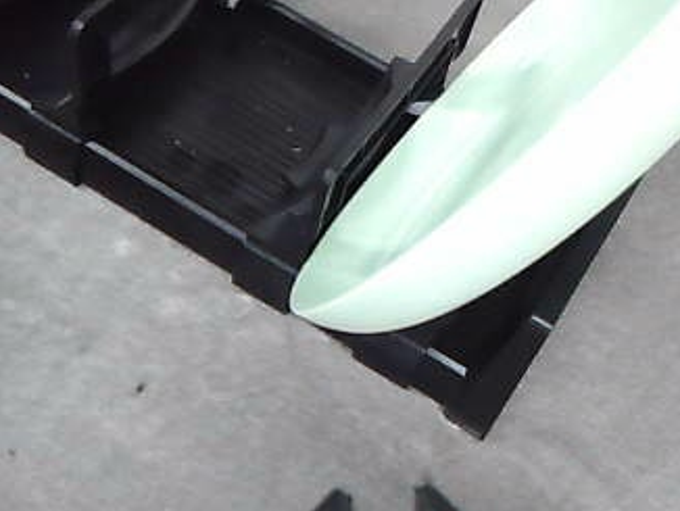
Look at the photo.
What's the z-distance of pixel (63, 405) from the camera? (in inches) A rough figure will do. 12in
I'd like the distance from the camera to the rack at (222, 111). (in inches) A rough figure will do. 15in
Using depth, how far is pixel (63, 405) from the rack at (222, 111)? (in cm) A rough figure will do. 13cm
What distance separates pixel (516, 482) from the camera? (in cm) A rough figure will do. 32cm
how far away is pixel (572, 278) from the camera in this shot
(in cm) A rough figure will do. 27cm
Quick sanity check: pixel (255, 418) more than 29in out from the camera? No
